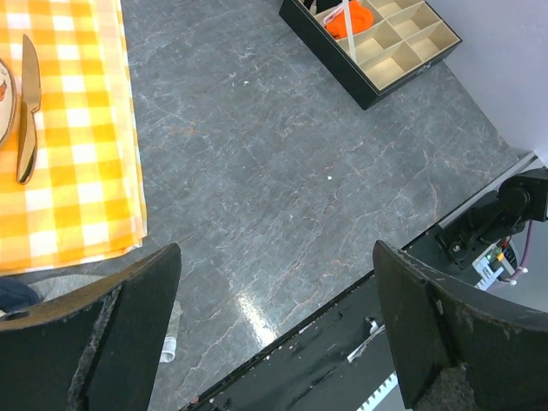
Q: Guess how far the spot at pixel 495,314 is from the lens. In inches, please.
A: 2.7 inches
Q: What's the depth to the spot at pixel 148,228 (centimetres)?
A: 41.2 centimetres
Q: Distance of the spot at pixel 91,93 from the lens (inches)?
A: 17.6 inches
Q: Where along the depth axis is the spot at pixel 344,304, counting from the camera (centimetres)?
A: 45.6 centimetres
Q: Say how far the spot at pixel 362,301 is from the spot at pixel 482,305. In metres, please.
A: 0.410 metres
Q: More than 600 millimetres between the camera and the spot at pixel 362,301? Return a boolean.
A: false
